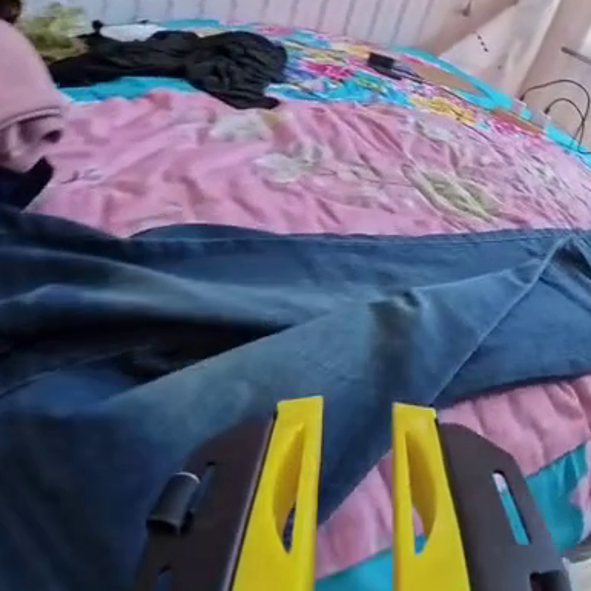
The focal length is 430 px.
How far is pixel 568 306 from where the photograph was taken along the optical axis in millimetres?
521

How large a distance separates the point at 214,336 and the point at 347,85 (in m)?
1.14

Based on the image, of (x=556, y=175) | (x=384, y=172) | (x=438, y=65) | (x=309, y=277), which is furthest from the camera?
(x=438, y=65)

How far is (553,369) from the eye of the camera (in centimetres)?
42.4

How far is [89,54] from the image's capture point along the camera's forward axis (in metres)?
1.04

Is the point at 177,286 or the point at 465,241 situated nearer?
the point at 177,286

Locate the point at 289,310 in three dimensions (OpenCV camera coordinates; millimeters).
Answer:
(-6, 13, 383)

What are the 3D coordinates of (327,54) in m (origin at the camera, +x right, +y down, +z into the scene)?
(0.095, -0.942, 1.587)

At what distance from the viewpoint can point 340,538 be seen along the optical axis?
28.1 cm

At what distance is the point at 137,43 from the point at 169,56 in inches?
6.63

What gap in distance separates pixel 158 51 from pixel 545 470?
1.35 m

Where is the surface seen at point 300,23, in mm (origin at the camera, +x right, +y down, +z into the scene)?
(-20, -1429, 2094)

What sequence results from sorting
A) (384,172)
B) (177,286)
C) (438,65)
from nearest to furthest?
(177,286) → (384,172) → (438,65)

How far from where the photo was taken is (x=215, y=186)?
60.0cm

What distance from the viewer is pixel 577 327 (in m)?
0.49

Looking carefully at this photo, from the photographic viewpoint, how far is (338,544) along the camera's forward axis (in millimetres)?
278

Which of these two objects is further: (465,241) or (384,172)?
(384,172)

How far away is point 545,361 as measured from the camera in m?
0.43

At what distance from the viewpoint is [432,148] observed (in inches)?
35.62

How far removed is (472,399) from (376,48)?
2.11 meters

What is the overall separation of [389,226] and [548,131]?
1.29 m

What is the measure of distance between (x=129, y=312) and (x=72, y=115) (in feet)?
2.05

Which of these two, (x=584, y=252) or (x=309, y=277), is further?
(x=584, y=252)
